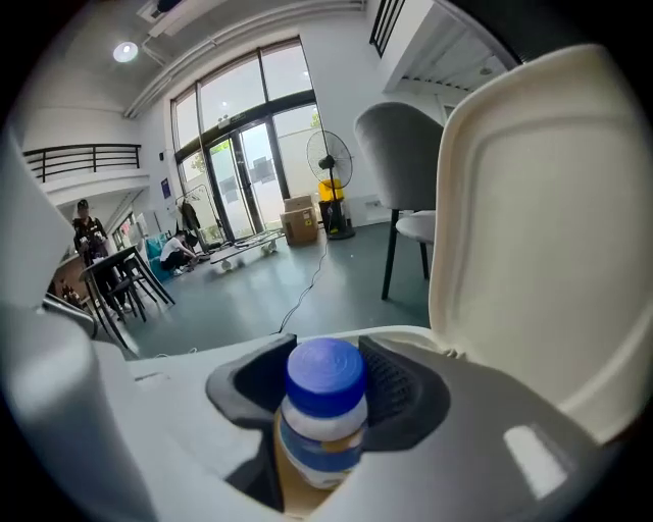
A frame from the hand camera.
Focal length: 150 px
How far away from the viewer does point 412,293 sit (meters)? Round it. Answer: Around 0.82 meters
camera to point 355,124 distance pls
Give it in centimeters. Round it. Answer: Around 34 centimeters
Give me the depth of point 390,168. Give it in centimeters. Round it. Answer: Around 34 centimeters
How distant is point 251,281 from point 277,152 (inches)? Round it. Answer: Around 102 inches
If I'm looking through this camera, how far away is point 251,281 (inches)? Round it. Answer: Around 55 inches
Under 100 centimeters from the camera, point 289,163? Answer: No
